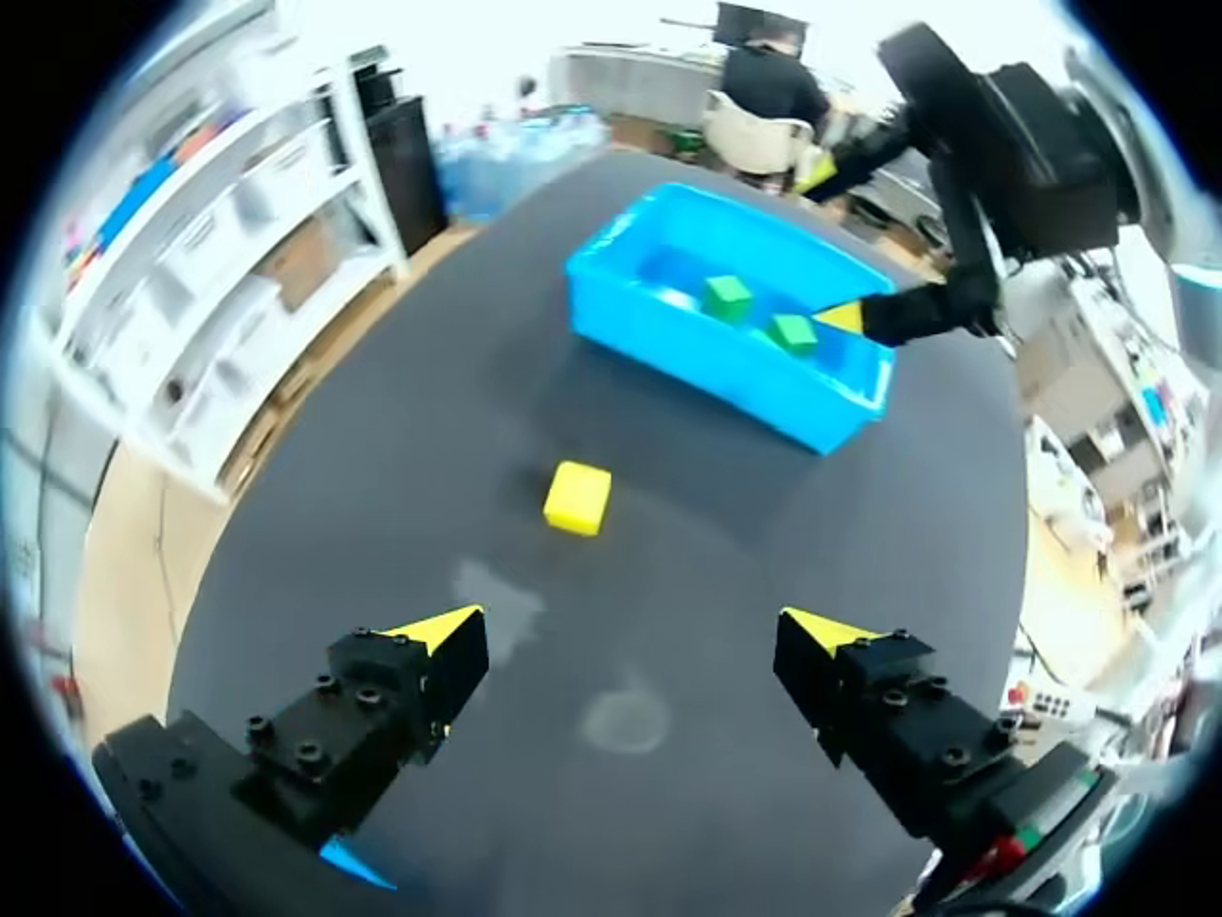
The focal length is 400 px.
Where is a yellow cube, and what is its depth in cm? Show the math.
Position in the image: (575, 495)
Edges: (548, 491), (606, 505)
Span in the image = √((606 − 548)² + (505 − 491)²) = 60 px
True span ≈ 3.3 cm
Depth = focal length × true span / span in the image = 400 × 3.3 / 60 = 22.0 cm
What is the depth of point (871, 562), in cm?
25.0
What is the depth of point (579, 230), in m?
0.373
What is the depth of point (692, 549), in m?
0.247
